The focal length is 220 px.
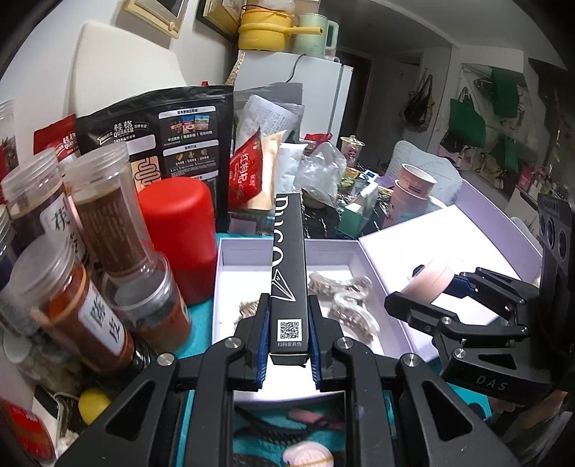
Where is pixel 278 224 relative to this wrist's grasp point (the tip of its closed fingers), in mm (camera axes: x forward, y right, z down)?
(10, -5, -47)

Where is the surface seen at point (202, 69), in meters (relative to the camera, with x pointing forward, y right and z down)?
(0.560, -0.297, -0.614)

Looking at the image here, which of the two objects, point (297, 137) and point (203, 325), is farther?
point (297, 137)

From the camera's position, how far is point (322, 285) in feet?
0.995

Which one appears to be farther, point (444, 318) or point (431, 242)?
point (431, 242)

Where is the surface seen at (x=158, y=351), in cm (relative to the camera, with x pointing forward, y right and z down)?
(19.0, -13.9, 11.8)

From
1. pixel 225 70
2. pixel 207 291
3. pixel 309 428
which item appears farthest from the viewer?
pixel 225 70

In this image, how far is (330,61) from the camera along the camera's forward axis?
70.4 cm

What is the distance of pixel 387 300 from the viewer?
13.4 cm

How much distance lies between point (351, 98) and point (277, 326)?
3.879 metres

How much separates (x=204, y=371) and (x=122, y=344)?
133mm

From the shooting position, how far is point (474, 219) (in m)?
0.285

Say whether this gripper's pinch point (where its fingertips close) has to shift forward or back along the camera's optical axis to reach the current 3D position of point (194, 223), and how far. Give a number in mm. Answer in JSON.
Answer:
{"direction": "forward", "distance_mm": 91}

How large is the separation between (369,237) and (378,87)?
3.376 m

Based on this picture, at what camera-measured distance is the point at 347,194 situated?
0.602 m

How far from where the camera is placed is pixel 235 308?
11.24 inches

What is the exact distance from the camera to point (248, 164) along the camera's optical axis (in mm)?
375

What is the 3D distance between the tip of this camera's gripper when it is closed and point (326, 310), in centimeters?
19.3

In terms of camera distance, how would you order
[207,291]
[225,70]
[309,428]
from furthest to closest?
[225,70]
[207,291]
[309,428]

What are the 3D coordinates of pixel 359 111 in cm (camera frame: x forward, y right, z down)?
(306.1, 123.3, -220.4)

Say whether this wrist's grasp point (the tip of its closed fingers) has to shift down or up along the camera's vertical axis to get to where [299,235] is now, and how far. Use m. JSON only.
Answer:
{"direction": "up", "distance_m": 0.039}

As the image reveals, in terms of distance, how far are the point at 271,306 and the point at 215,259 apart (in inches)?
7.81

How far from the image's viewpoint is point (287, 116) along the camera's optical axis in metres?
0.453

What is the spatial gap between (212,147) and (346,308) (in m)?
0.298

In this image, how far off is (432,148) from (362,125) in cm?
193.2

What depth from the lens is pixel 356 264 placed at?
1.167 feet

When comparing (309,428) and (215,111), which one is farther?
(215,111)
